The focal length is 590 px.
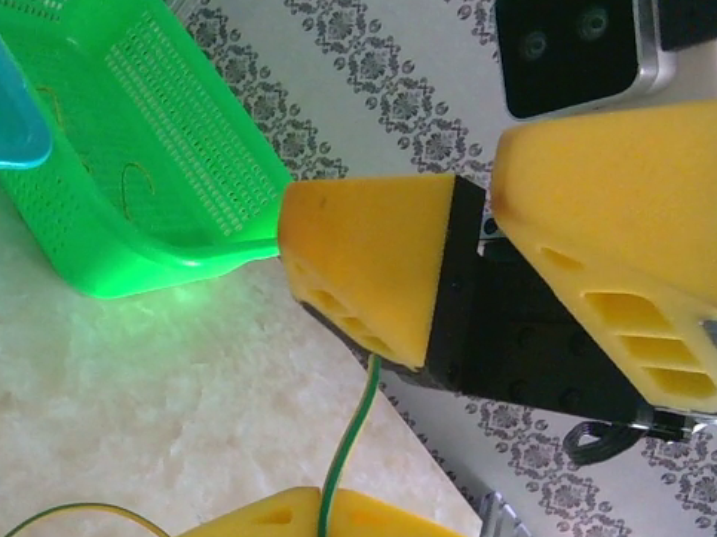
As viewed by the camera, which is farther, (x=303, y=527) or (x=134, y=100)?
(x=134, y=100)

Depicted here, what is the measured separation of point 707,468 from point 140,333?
0.603 meters

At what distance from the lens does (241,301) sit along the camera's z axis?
1.828 feet

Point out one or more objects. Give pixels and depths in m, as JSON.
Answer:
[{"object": "table", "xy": [73, 392], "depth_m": 0.353}]

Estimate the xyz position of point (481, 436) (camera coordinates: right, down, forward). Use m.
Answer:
(0.150, 0.206, 0.712)

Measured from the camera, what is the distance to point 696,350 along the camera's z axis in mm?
91

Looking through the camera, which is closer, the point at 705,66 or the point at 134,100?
the point at 705,66

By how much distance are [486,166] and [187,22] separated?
1.364 feet

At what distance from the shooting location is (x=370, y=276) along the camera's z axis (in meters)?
0.151

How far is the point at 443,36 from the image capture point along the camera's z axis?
648 millimetres

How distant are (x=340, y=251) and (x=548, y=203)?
6.8 centimetres

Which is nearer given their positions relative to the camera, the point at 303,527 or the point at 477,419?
the point at 303,527

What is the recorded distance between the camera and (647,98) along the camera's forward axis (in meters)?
0.168

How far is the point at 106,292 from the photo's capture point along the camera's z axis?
408mm

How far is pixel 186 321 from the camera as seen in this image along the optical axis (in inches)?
18.85

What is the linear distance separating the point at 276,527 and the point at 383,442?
54.2 cm

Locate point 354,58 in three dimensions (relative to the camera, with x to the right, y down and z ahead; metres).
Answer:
(-0.006, -0.239, 0.683)

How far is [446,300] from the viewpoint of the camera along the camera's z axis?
16.9 cm
